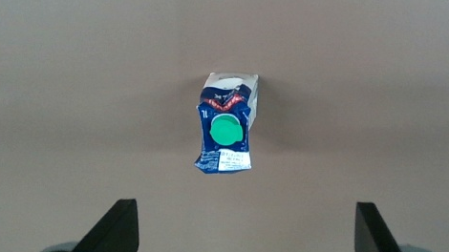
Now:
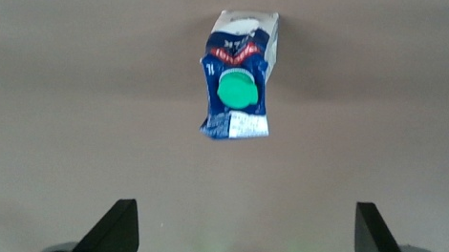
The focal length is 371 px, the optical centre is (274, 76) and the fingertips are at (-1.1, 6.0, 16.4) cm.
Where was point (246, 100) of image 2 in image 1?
[233, 138]
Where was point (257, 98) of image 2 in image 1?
[242, 137]
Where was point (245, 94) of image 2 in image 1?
[232, 133]
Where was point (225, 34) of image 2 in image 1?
[215, 89]
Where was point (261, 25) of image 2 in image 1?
[244, 82]
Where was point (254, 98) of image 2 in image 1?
[240, 137]
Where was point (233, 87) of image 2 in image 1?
[223, 127]
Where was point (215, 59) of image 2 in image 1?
[208, 106]
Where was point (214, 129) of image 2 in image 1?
[206, 164]
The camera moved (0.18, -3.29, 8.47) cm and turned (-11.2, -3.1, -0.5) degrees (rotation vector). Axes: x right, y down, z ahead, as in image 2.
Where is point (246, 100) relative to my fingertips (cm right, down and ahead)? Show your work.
In image 1: (233, 138)
Lens distortion: small
Corrected for the turn = (233, 138) rotated by (11.2, 3.1, 0.5) degrees = (253, 65)
Shift in y = 65 - 100 = -35 px
Pixels from centre = 65 - 76 = -11 px
Depth = (focal length · move down - pixels from centre · move ahead) / shift = (371 · (-3.29) - (-11) · 8.47) / (-35) = (-1220.59 - (-93.17)) / (-35) = -1127.42 / (-35) = 32.2 cm
Right of the camera = (x - centre x) · depth / focal length = (246 - 274) · 32.2 / 371 = -2.4 cm
Down from the camera = (y - centre y) · depth / focal length = (100 - 76) · 32.2 / 371 = 2.1 cm
From the fingertips = (right, down, depth) - fingertips = (-2.4, 2.1, 32.2) - (-1.1, 6.0, 16.4) = (-1.3, -3.9, 15.8) cm
Would closing now pinch that exact spot? no
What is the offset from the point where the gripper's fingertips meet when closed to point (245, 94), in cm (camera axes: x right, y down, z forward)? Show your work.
In image 1: (232, 133)
Lens distortion: small
Corrected for the turn = (232, 133) rotated by (11.2, 3.1, 0.5) degrees = (252, 60)
Shift in y = 60 - 94 = -34 px
Pixels from centre = 60 - 76 = -16 px
Depth = (focal length · move down - pixels from centre · move ahead) / shift = (371 · (-3.29) - (-16) · 8.47) / (-34) = (-1220.59 - (-135.52)) / (-34) = -1085.07 / (-34) = 31.9 cm
Right of the camera = (x - centre x) · depth / focal length = (245 - 274) · 31.9 / 371 = -2.5 cm
Down from the camera = (y - centre y) · depth / focal length = (94 - 76) · 31.9 / 371 = 1.5 cm
From the fingertips = (right, down, depth) - fingertips = (-2.5, 1.5, 31.9) - (-1.1, 6.0, 16.4) = (-1.4, -4.5, 15.5) cm
Would closing now pinch that exact spot? no
